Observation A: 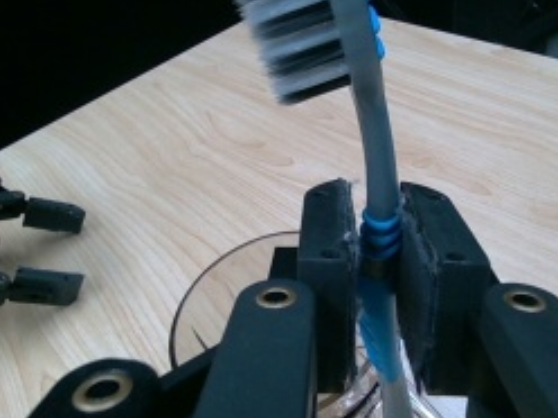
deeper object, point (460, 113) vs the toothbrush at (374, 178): point (460, 113)
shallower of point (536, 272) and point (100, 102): point (536, 272)
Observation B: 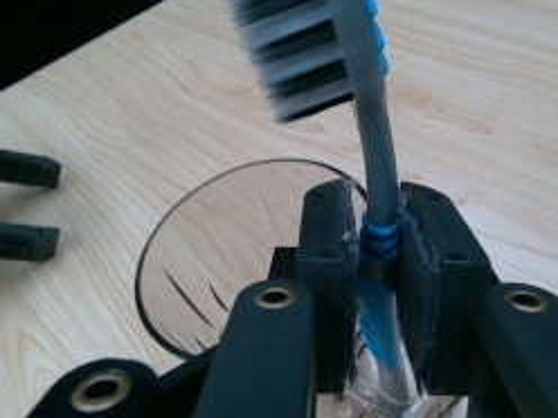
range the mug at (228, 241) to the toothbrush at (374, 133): 5 in
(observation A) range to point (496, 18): 52 in
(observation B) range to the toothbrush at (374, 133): 3 in
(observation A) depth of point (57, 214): 15 in
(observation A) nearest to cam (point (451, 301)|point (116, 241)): point (451, 301)
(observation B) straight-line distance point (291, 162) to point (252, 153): 7 in
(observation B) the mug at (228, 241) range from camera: 8 in
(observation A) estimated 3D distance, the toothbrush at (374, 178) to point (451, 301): 1 in
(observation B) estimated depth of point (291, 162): 7 in
